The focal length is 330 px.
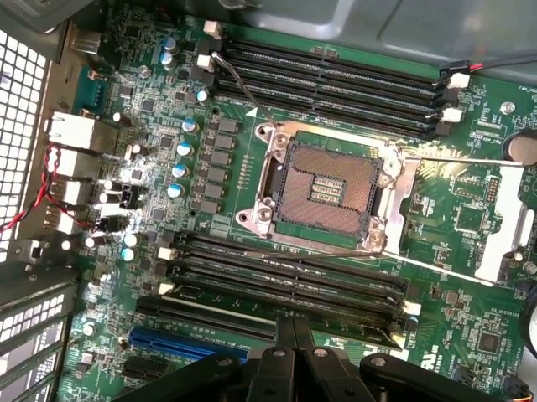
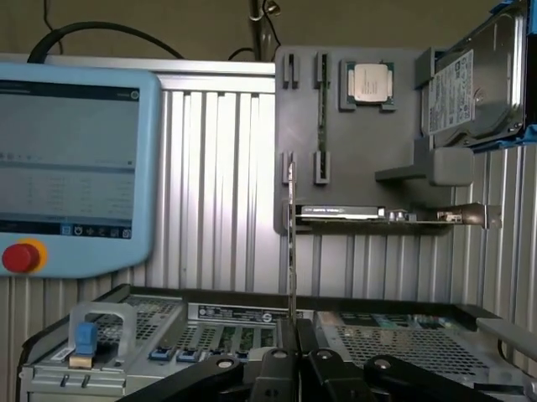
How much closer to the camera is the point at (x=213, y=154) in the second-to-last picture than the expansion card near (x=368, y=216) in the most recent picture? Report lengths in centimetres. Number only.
10.1
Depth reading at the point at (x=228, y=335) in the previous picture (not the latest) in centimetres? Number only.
21.1
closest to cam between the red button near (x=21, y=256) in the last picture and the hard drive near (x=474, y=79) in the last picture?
hard drive
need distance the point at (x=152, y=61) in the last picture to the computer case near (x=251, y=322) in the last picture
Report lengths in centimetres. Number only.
32.4
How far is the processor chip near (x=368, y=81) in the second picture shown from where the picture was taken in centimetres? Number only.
36.6
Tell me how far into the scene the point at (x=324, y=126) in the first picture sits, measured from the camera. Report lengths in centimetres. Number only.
20.8
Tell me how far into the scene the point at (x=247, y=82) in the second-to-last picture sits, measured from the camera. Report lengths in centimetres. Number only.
20.6
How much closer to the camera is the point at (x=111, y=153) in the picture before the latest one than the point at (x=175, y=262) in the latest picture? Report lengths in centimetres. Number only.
17.8
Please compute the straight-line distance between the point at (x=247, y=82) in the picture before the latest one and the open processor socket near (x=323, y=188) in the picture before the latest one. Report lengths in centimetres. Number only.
8.2
